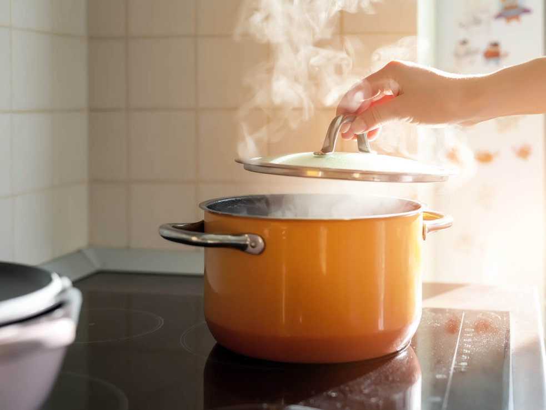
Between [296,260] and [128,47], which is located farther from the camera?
[128,47]

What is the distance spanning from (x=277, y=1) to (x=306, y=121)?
229mm

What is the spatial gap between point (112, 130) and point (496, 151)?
1020 mm

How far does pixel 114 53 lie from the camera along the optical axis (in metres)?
1.26

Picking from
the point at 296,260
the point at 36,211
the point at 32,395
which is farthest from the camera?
the point at 36,211

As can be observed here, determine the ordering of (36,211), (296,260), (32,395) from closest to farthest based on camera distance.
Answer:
(32,395), (296,260), (36,211)

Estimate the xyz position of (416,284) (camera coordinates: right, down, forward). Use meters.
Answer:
(0.17, 0.09, 0.73)

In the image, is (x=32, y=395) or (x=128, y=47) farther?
(x=128, y=47)

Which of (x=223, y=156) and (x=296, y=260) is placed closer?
(x=296, y=260)

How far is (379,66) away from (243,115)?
10.9 inches

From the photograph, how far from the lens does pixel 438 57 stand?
1.69 meters

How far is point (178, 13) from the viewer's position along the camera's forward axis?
122 cm

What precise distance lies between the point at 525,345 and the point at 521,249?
97 centimetres

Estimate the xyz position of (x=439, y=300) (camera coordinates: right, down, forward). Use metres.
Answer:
(0.28, 0.16, 1.03)

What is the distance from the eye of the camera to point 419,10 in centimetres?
117

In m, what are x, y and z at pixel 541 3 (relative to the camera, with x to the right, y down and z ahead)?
(0.70, -0.53, 1.62)

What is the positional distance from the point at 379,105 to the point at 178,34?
571 mm

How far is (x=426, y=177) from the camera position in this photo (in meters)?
0.70

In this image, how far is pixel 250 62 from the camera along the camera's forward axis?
1.20 m

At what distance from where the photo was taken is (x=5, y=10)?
3.30 ft

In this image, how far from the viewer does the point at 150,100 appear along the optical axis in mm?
1252

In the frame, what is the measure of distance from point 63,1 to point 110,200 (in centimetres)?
40

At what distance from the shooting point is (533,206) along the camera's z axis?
1.68 meters
